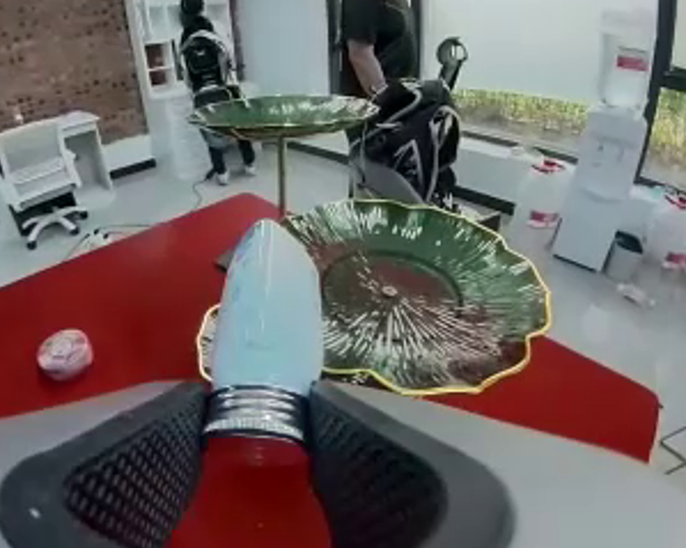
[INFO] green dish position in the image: [437, 299]
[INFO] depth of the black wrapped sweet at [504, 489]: black wrapped sweet not found
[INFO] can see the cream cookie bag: no
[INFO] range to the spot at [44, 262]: 170.9 cm
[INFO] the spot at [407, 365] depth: 18.3 cm
